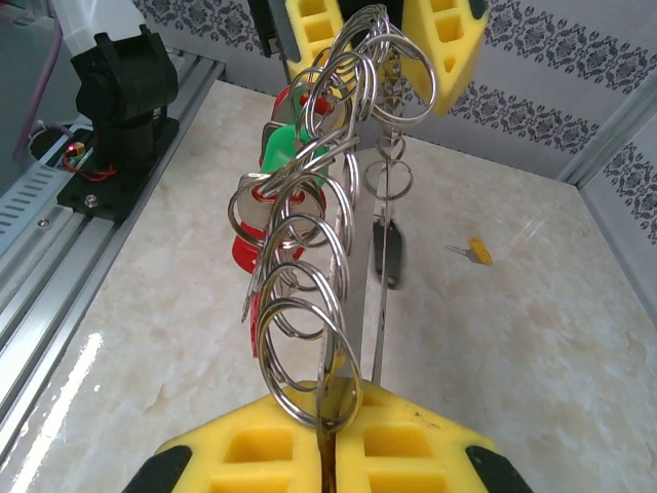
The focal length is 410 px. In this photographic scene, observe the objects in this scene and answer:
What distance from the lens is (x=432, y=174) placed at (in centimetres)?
66.9

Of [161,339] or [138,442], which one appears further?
[161,339]

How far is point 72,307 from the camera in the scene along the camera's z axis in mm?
359

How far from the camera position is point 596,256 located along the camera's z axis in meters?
0.648

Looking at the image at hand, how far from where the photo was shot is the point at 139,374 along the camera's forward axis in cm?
33.6

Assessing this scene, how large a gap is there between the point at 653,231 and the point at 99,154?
822 millimetres

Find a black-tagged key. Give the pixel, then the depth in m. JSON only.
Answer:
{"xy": [390, 258], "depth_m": 0.510}

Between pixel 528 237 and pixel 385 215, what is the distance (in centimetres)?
25.5

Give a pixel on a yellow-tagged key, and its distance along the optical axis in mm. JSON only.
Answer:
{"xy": [474, 250], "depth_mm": 565}

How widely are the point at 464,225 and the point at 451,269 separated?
10.3 centimetres

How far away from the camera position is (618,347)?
1.710ft

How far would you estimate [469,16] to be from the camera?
159mm

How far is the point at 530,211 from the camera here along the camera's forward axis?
26.76 inches

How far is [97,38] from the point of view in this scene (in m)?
0.361

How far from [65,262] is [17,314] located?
0.208ft

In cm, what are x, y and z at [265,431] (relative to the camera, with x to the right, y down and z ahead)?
(-1.1, 3.2, 7.1)

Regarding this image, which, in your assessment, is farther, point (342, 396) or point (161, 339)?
point (161, 339)

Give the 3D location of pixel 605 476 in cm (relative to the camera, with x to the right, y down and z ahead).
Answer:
(27.3, 22.3, 39.5)

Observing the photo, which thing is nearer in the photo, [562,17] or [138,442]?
[138,442]
